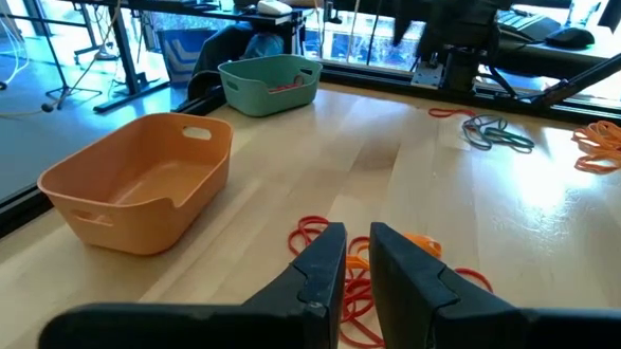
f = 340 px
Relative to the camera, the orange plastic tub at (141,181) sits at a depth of 13.9 in.
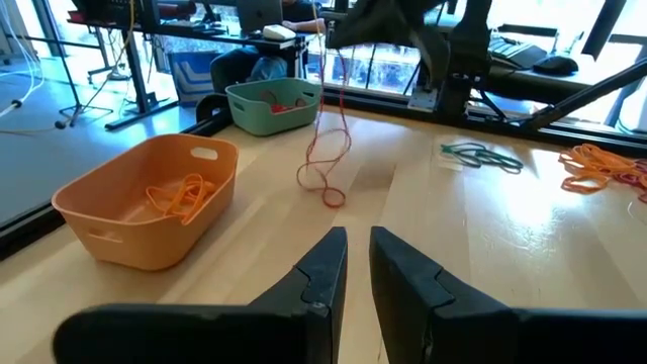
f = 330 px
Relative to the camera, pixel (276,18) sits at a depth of 76.8 in.
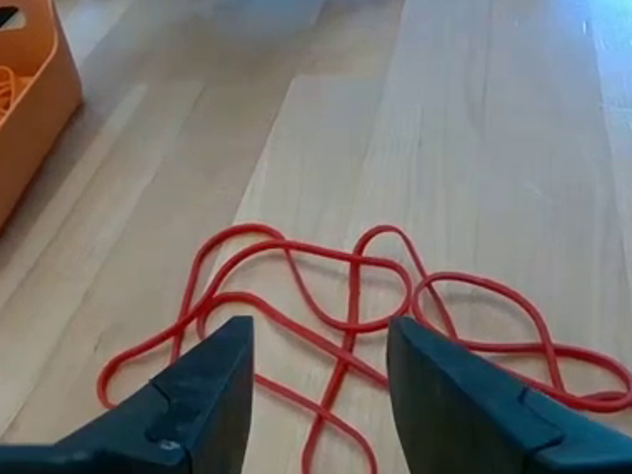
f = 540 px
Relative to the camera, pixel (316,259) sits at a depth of 7.8 in.
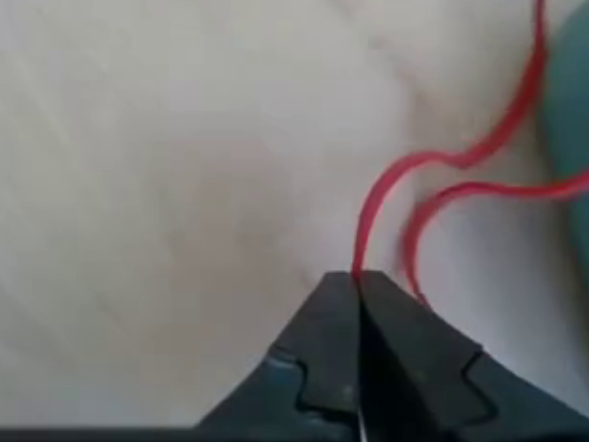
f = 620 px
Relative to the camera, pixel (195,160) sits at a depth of 5.8 in.
